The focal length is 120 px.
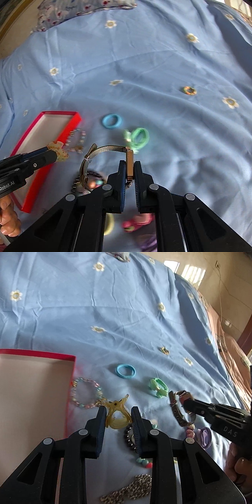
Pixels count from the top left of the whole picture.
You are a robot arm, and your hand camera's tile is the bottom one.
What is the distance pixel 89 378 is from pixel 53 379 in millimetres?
71

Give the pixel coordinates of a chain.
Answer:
(133, 488)

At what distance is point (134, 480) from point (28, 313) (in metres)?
0.489

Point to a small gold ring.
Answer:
(165,350)

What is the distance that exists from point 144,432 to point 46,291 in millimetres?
466

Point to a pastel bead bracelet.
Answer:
[85,395]

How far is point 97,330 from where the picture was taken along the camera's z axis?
33.0 cm

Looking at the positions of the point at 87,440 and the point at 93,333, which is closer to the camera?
the point at 87,440

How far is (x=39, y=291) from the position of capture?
9.33 inches

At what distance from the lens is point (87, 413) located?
177 mm

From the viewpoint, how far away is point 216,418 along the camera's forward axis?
0.111m

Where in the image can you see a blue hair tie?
(125, 371)

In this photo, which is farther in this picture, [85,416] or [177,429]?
[177,429]

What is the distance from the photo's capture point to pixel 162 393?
23.0cm

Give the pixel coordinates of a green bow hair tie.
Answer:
(157, 387)

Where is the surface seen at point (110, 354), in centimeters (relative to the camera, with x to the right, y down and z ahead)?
(-3.4, -5.2, 26.4)

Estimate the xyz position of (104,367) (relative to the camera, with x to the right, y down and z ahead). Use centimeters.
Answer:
(-4.5, -2.2, 24.9)

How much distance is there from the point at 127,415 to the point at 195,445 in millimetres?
74

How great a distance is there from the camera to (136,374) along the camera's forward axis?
262mm

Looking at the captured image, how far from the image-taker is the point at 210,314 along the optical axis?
680 millimetres

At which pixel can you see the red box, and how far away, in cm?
[34, 354], 19.0 cm

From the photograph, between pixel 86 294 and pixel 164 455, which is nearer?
pixel 164 455

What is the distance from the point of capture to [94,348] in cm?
25.9
